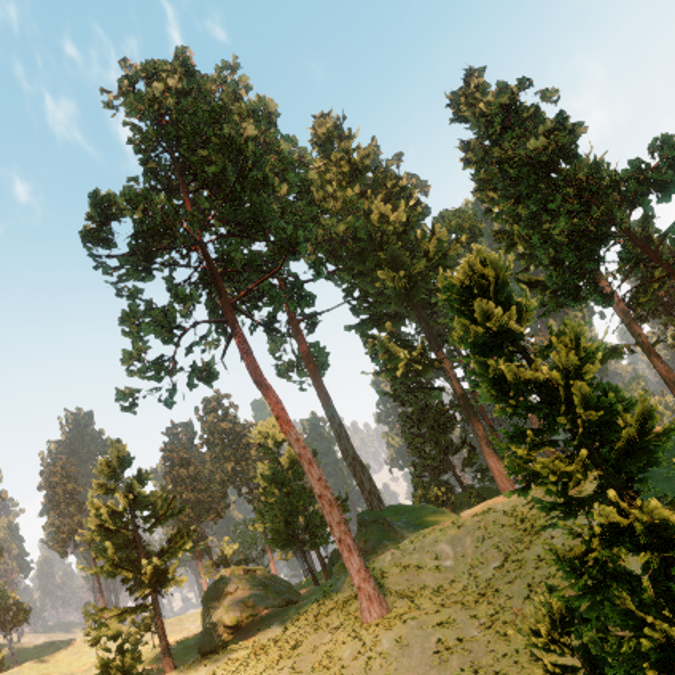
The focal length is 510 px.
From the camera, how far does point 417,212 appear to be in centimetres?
5508

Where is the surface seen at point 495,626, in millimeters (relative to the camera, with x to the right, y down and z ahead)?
(7818, 14450, 25160)

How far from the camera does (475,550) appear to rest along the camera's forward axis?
108 feet

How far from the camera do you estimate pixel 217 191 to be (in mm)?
41566

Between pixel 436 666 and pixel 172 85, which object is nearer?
pixel 436 666

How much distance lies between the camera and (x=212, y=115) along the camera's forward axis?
125 feet

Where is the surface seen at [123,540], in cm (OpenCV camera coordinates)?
(-1648, 1553, 3667)

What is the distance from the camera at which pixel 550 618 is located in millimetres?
12340

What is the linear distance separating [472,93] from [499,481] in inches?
1541

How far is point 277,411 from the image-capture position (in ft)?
108

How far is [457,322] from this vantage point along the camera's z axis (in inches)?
481

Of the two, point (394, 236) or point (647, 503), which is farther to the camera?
point (394, 236)

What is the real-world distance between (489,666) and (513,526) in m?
11.8

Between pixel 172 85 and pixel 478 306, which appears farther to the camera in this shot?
pixel 172 85

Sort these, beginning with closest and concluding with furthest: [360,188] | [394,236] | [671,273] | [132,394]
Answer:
[671,273]
[132,394]
[394,236]
[360,188]

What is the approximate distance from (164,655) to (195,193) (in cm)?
3784

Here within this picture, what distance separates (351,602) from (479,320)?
87.5 ft

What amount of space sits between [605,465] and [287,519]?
119 feet

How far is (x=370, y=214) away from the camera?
59.0 metres

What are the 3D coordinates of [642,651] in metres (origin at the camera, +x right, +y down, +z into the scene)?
(5.87, 6.12, 9.99)

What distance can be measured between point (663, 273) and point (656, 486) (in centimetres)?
2092

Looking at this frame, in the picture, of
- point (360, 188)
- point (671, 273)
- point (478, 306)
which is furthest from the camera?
point (360, 188)

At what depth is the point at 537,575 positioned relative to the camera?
27442mm
